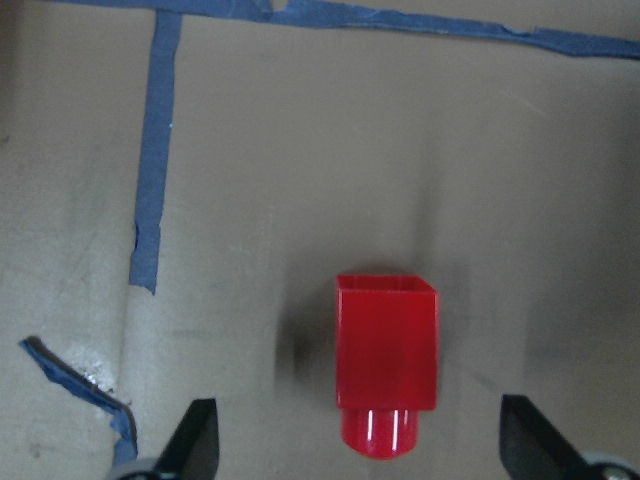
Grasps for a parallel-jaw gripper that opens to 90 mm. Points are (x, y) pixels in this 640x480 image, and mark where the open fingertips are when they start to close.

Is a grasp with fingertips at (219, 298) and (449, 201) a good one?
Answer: No

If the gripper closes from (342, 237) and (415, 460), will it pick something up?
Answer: Yes

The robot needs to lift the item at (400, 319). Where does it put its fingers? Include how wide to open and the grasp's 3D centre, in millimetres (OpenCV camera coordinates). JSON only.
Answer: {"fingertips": [[303, 356], [451, 357]], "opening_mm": 53, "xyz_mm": [20, 42, 166]}

